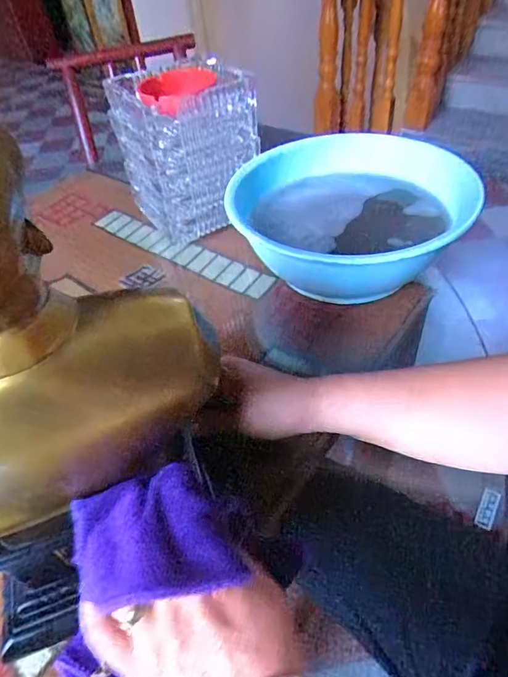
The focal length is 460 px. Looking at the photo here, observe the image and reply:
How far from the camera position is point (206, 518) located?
26.4 centimetres

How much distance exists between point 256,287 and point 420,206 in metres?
0.22

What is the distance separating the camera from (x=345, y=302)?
518mm

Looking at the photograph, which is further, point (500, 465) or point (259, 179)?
point (259, 179)

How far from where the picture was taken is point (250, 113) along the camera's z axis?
57.5 centimetres

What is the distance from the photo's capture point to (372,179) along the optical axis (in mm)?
604

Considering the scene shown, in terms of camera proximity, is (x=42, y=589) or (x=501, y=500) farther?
(x=501, y=500)

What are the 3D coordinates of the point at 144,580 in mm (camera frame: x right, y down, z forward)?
(-54, 120, 228)

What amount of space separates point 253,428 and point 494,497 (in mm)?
197

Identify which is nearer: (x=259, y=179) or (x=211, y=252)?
(x=259, y=179)

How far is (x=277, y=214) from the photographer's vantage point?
0.56m

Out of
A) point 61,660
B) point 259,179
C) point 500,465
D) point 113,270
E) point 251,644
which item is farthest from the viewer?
point 113,270

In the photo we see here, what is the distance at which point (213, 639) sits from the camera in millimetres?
237

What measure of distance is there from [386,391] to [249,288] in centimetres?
26.3

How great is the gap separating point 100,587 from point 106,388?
0.349 feet

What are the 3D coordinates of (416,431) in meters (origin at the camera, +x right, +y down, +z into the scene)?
(0.129, 0.073, 0.364)

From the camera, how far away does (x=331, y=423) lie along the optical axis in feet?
1.23

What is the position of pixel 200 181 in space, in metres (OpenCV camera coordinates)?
(-0.068, -0.201, 0.589)

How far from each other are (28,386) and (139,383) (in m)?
0.05

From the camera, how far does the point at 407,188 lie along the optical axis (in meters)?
0.59

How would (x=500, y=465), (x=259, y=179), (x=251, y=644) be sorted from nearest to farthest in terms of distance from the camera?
(x=251, y=644) < (x=500, y=465) < (x=259, y=179)

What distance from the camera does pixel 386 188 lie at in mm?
588

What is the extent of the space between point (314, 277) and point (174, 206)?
23.2 cm
